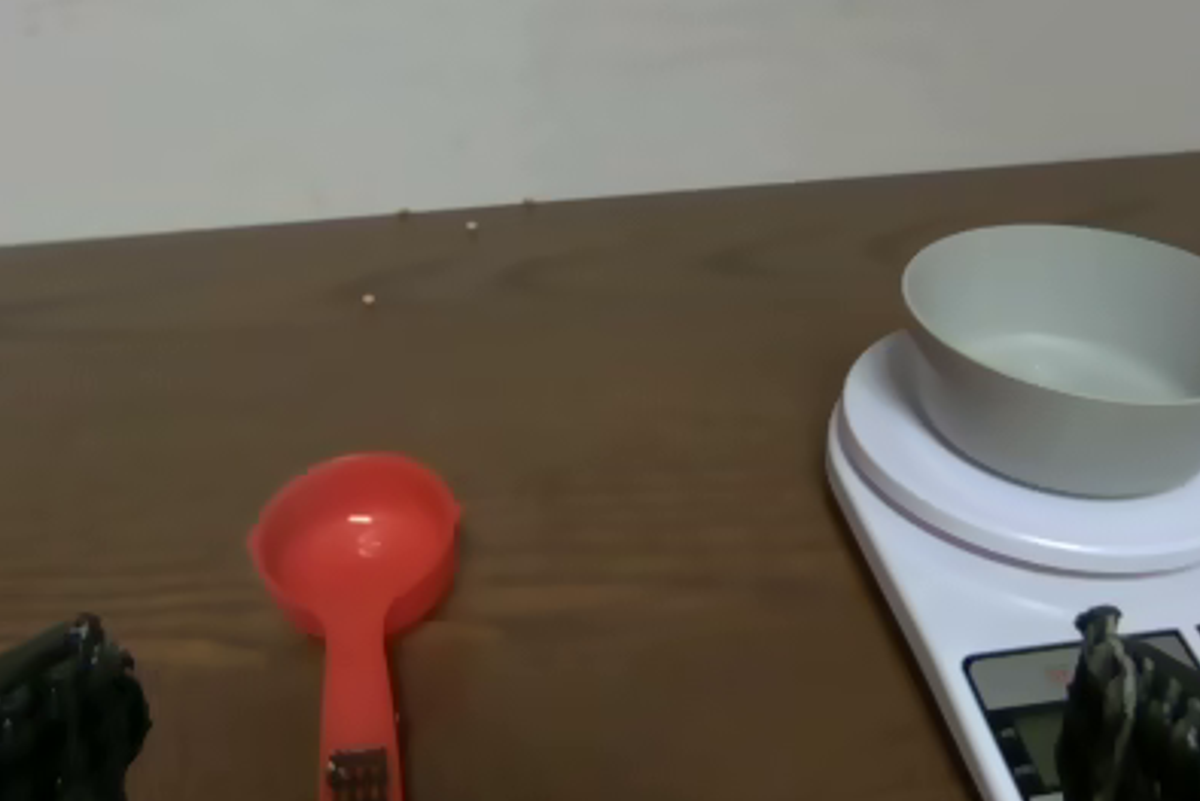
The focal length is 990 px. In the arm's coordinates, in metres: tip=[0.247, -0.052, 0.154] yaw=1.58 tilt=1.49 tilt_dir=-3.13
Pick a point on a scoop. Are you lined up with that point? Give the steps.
Scoop: at (351, 540)
Where the gripper would land if lowered straight down: below the image
Gap right in the image ≈ -0.090 m
Gap up in the image ≈ 0.195 m
Image right, in the arm's axes = (cos(yaw), sin(yaw)) = (cos(1.58), sin(1.58)) = (-0.009, 1.000)
Image up, in the arm's axes = (-sin(yaw), cos(yaw)) = (-1.000, -0.009)
Move = gap right × image right + gap up × image up = -0.090 × (-0.009, 1.000) + 0.195 × (-1.000, -0.009) = (-0.194, -0.092) m
New position = tip + move = (0.247, -0.052) + (-0.194, -0.092) = (0.053, -0.144) m
Distance to move = √((-0.194)² + (-0.092)²) = 0.215 m
Lined up (within 0.02 m)? 0.215 ≥ 0.02, so no
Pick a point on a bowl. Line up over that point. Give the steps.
Bowl: at (1104, 345)
Where the gripper would land if lowered straight down: below the image
Gap right in the image ≈ 0.187 m
Gap up in the image ≈ 0.256 m
Image right, in the arm's axes = (cos(yaw), sin(yaw)) = (cos(1.58), sin(1.58)) = (-0.009, 1.000)
Image up, in the arm's axes = (-sin(yaw), cos(yaw)) = (-1.000, -0.009)
Move = gap right × image right + gap up × image up = 0.187 × (-0.009, 1.000) + 0.256 × (-1.000, -0.009) = (-0.258, 0.185) m
New position = tip + move = (0.247, -0.052) + (-0.258, 0.185) = (-0.011, 0.133) m
Distance to move = √((-0.258)² + 0.185²) = 0.317 m
Lined up already (within 0.02 m)? 0.317 ≥ 0.02, so no
